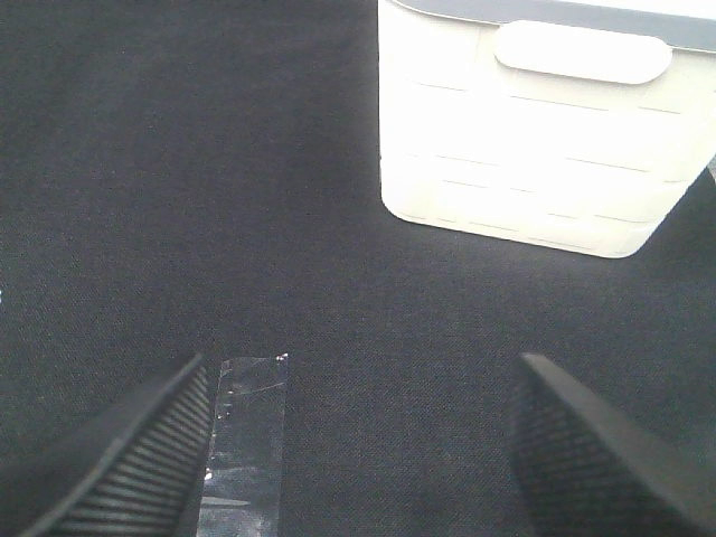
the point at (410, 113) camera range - 35.6 centimetres
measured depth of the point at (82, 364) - 37.0 centimetres
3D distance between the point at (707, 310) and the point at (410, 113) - 26.3 centimetres
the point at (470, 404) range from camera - 36.1 centimetres
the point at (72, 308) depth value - 39.6 centimetres
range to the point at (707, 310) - 41.1 centimetres
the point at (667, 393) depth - 37.0 centimetres
